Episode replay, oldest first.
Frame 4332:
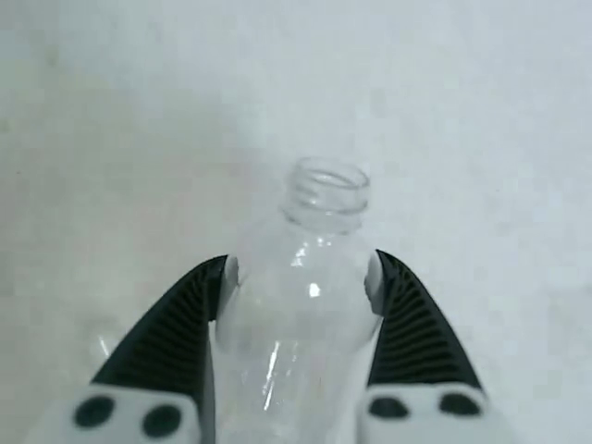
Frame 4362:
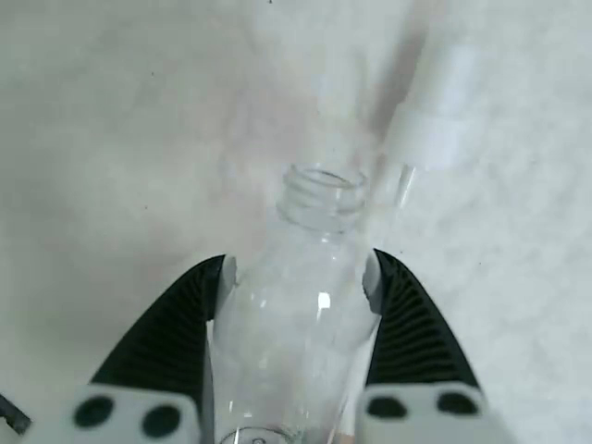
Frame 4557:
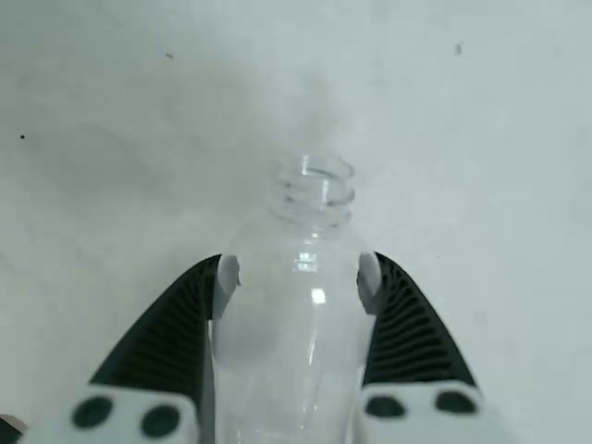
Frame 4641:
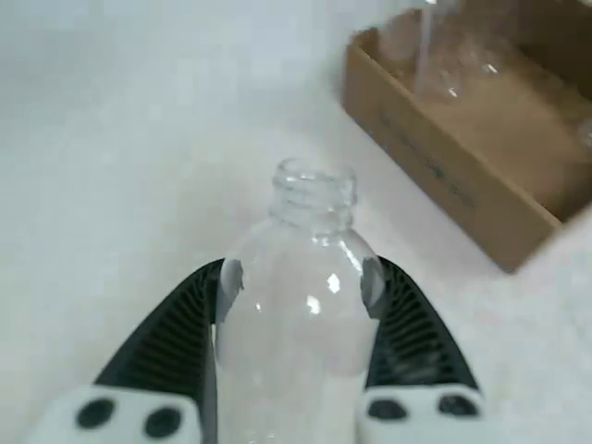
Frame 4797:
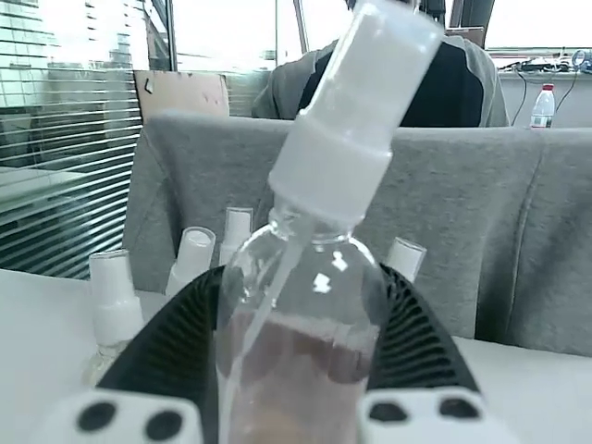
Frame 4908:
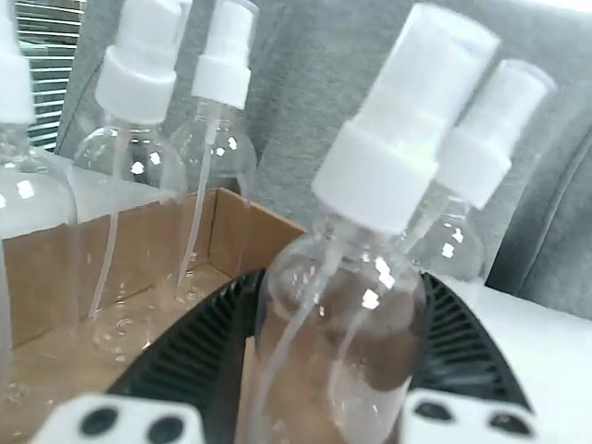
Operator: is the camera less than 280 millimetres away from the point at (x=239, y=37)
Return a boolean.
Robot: True
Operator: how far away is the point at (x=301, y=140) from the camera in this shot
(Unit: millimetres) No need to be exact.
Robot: ~299 millimetres.
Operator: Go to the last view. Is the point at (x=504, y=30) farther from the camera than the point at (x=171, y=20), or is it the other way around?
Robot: The point at (x=504, y=30).
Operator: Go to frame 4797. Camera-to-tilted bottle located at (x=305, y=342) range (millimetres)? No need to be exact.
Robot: ~100 millimetres.
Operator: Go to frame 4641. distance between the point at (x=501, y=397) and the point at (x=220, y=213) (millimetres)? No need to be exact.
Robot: ~208 millimetres.
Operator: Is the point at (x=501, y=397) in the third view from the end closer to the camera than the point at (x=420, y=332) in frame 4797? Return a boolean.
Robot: False
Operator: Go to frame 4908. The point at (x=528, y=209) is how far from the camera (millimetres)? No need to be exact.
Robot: ~302 millimetres.
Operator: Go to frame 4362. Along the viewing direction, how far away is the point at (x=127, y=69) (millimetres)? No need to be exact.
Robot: ~161 millimetres.
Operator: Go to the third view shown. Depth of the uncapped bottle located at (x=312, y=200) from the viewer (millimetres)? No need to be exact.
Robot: ~143 millimetres.
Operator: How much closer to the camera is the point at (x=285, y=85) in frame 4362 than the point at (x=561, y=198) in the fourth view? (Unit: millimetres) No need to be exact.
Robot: 160 millimetres.
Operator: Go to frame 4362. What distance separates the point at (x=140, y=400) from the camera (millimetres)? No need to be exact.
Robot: ~75 millimetres.
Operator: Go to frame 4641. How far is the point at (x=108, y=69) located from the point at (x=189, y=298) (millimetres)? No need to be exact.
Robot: ~348 millimetres.
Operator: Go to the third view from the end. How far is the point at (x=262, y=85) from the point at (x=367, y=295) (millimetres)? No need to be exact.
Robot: ~295 millimetres.
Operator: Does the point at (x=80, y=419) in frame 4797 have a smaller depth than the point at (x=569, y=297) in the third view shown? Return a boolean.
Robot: True
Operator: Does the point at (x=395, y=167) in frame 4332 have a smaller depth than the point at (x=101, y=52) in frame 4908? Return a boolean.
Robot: True
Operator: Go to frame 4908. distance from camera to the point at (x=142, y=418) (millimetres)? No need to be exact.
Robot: ~74 millimetres.
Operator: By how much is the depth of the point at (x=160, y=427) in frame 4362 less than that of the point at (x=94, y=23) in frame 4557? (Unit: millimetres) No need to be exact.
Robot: 58 millimetres.
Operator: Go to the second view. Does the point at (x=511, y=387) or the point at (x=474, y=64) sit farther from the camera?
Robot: The point at (x=511, y=387).
